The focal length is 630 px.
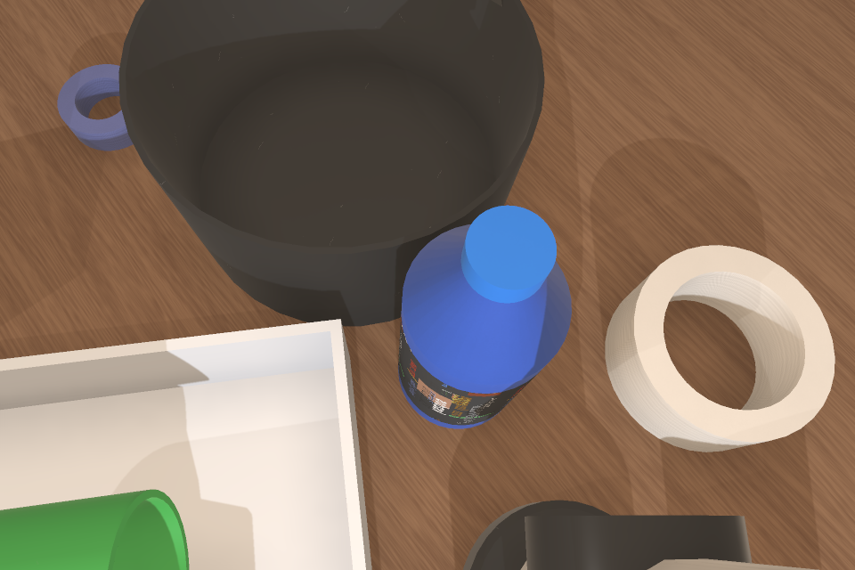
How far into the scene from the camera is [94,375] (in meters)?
0.308

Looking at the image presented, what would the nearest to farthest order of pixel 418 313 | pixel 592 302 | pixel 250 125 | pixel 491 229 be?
pixel 491 229, pixel 418 313, pixel 592 302, pixel 250 125

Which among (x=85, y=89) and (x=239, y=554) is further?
(x=85, y=89)

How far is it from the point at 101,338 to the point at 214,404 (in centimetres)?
7.9

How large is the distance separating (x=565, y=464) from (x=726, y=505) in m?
0.091

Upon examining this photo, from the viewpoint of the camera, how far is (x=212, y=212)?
0.391 metres

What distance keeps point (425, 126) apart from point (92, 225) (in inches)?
8.60

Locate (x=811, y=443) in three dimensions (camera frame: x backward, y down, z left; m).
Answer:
(-0.365, 0.092, -0.222)

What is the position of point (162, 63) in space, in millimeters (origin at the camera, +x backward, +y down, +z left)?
(-331, -116, 139)

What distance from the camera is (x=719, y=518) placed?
195mm

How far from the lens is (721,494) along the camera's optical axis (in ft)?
1.155

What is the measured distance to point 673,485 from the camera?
35.2 centimetres

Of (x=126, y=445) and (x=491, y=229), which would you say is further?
(x=126, y=445)

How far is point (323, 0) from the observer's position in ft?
1.268

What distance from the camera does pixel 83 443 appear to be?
0.340 meters

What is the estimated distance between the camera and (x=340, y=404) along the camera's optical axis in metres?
0.283

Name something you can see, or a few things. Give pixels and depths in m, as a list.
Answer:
- bottle [481,316]: 0.223 m

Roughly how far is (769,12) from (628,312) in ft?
0.977
